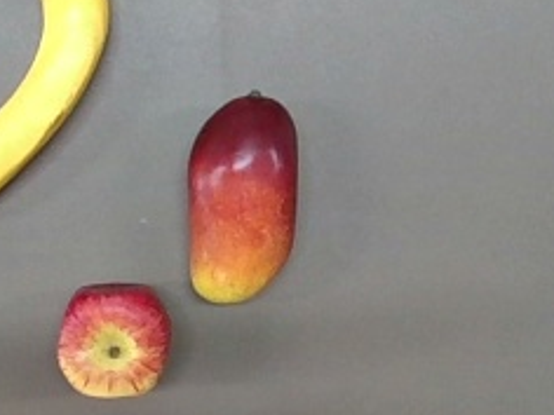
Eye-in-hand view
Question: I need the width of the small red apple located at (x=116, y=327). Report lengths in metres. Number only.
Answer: 0.06

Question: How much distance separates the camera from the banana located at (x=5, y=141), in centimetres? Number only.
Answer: 52

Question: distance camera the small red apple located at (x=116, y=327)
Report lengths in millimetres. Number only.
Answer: 505

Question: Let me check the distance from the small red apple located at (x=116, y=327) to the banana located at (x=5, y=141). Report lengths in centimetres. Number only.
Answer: 12

